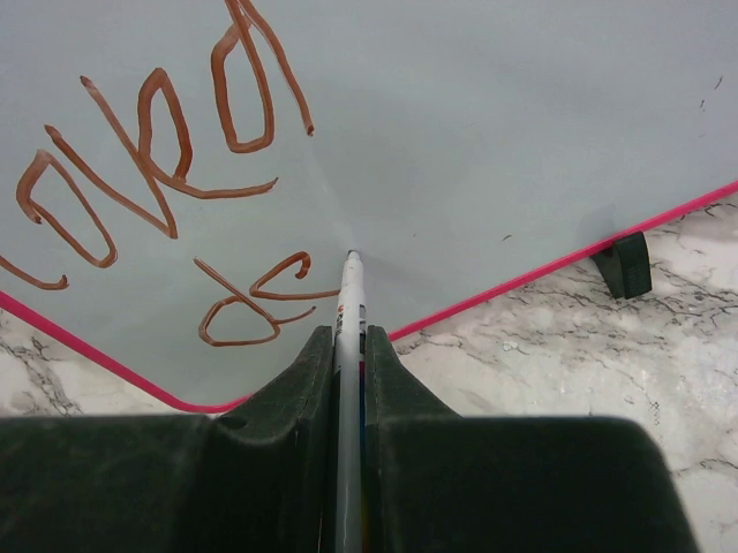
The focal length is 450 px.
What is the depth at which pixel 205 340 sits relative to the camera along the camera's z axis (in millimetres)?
207

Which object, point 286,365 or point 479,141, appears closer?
point 479,141

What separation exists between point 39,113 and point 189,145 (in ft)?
0.134

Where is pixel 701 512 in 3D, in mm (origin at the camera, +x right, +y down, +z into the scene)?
(147, 104, 199)

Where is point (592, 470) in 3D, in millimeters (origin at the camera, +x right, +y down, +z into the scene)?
(16, 14, 32)

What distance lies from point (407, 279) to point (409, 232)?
2.7 centimetres

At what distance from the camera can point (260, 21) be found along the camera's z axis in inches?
4.90

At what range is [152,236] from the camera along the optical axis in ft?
0.541

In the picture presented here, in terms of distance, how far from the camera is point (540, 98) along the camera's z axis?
0.158 meters

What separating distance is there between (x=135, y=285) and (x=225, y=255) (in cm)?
3.8

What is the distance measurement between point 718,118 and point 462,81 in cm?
11.3

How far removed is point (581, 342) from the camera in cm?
22.7

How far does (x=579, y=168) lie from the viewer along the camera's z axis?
0.183 meters

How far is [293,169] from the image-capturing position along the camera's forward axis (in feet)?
0.518

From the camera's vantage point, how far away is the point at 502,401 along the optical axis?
23.0cm

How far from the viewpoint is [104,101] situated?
13.1cm

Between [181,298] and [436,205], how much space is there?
11.1 centimetres

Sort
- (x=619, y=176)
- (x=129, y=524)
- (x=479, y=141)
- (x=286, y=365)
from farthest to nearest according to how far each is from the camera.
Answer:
(x=286, y=365) → (x=619, y=176) → (x=479, y=141) → (x=129, y=524)

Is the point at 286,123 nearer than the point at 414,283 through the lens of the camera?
Yes

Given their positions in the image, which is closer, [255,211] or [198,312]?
[255,211]

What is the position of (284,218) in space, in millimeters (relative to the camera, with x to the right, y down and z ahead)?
(-33, -23, 171)

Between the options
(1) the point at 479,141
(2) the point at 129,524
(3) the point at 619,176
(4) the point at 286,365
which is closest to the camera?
(2) the point at 129,524

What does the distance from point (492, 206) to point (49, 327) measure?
0.189 m
